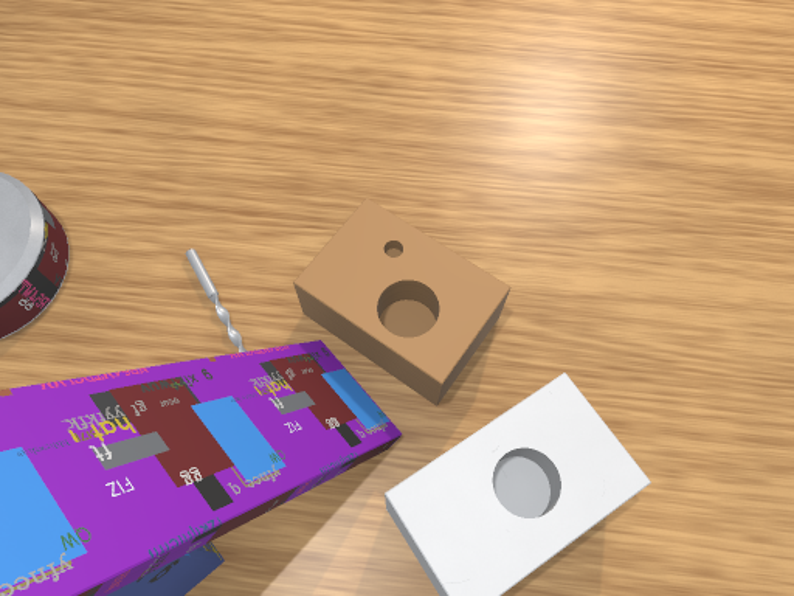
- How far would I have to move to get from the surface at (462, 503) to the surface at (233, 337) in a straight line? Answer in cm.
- Roughly 14.4 cm.
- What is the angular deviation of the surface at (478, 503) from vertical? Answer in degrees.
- Roughly 90 deg.
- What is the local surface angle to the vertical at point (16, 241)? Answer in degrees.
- Roughly 90 deg.
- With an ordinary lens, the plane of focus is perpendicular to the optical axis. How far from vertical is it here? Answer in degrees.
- Roughly 66 deg.
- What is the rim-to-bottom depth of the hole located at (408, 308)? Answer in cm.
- Roughly 2.3 cm.
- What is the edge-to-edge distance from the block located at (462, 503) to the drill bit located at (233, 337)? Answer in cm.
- Roughly 9.9 cm.
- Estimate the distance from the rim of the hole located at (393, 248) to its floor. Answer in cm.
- Roughly 0.8 cm.
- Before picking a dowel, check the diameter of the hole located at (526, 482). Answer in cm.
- Roughly 2.6 cm.
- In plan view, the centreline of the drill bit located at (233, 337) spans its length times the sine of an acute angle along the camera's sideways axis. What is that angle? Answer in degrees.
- Roughly 31 deg.
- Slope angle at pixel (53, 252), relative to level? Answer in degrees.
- Roughly 90 deg.
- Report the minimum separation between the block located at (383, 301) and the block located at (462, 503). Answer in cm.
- Roughly 2.6 cm.
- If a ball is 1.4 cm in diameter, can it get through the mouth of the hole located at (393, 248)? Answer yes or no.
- No.
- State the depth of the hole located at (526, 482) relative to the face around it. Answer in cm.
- Roughly 1.8 cm.
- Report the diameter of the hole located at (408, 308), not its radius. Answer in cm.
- Roughly 2.8 cm.
